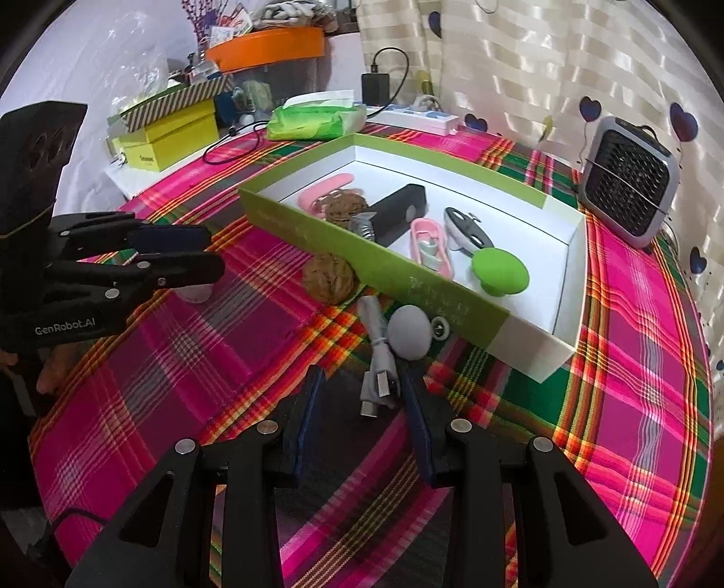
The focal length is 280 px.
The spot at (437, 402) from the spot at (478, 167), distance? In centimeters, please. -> 20.4 cm
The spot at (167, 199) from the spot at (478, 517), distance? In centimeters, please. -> 39.9 cm
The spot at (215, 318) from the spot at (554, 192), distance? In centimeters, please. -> 37.8 cm
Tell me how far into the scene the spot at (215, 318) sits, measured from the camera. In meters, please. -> 0.155 m
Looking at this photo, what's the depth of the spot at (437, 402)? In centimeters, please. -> 9.0 cm
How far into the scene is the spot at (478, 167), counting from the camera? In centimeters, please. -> 20.4 cm
